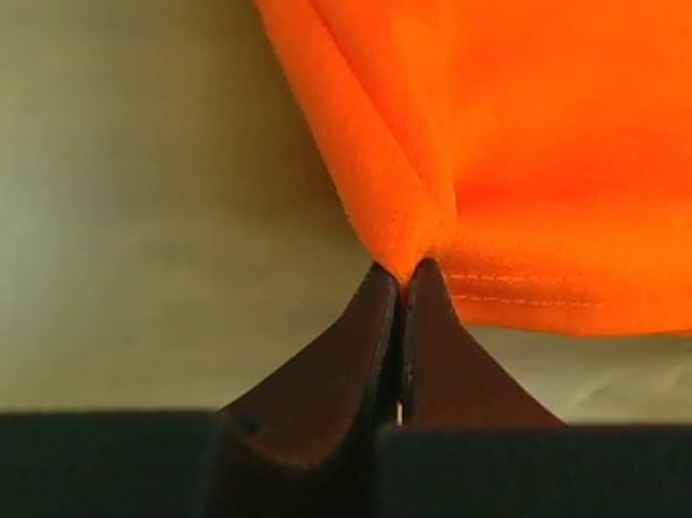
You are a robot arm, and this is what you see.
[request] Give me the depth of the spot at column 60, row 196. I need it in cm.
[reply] 26.0
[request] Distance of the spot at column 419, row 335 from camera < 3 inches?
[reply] No
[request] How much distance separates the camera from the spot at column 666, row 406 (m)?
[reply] 0.327
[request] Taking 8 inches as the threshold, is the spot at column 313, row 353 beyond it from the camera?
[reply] No
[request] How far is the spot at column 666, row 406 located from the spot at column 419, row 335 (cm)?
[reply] 25.9
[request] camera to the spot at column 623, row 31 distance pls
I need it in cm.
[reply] 26.4
